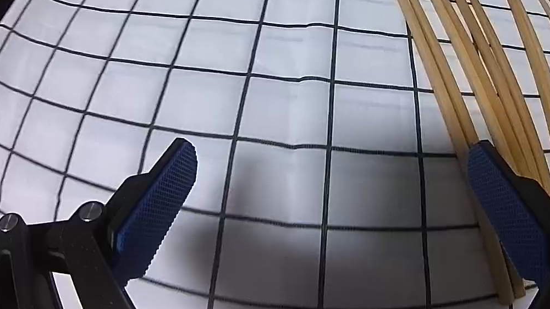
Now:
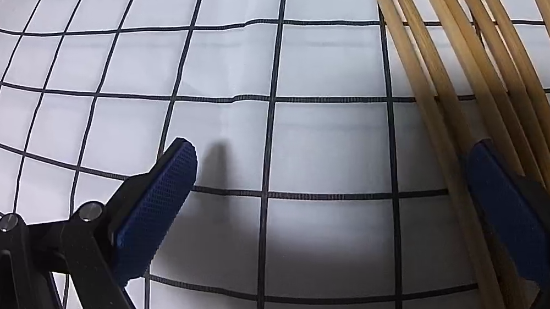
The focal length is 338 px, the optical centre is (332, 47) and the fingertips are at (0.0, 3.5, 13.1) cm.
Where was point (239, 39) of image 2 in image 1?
[302, 36]
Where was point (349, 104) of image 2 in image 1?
[386, 90]
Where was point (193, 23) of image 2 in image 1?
[262, 20]
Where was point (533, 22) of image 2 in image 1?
[516, 47]
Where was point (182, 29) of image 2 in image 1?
[253, 23]
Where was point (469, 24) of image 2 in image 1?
[471, 44]
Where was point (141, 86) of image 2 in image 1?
[216, 63]
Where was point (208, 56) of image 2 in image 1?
[276, 46]
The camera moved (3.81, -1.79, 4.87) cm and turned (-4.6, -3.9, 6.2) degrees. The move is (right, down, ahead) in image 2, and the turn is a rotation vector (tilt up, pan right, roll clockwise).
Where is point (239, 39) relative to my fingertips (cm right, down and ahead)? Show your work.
Match in image 1: (302, 36)
Lens distortion: small
Corrected for the turn = (302, 36) rotated by (4.6, 3.9, -6.2) degrees = (322, 11)
Disparity in x = 322 - 239 = 83 px
Pixels from centre = 322 - 332 = -10 px
Depth = (focal length * move right - pixels from centre * move ahead) / disparity = (338 * 3.81 - (-10) * 4.87) / 83 = (1287.78 - (-48.7)) / 83 = 1336.48 / 83 = 16.1 cm
Right of the camera = (x - centre x) * depth / focal length = (239 - 332) * 16.1 / 338 = -4.4 cm
Down from the camera = (y - centre y) * depth / focal length = (39 - 47) * 16.1 / 338 = -0.4 cm
Offset = (right, down, depth) - fingertips = (-4.4, -0.4, 16.1) - (0.0, 3.5, 13.1) = (-4.4, -3.9, 3.0) cm
Would the fingertips close on that exact spot? no
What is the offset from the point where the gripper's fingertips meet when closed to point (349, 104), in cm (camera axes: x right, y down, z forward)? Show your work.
Match in image 1: (386, 90)
Lens distortion: small
Corrected for the turn = (386, 90) rotated by (4.6, 3.9, -6.2) degrees = (412, 56)
Disparity in x = 412 - 349 = 63 px
Pixels from centre = 412 - 332 = 80 px
Depth = (focal length * move right - pixels from centre * move ahead) / disparity = (338 * 3.81 - 80 * 4.87) / 63 = (1287.78 - 389.6) / 63 = 898.18 / 63 = 14.3 cm
Right of the camera = (x - centre x) * depth / focal length = (349 - 332) * 14.3 / 338 = 0.7 cm
Down from the camera = (y - centre y) * depth / focal length = (104 - 47) * 14.3 / 338 = 2.4 cm
Offset = (right, down, depth) - fingertips = (0.7, 2.4, 14.3) - (0.0, 3.5, 13.1) = (0.7, -1.1, 1.2) cm
Would the fingertips close on that exact spot? maybe
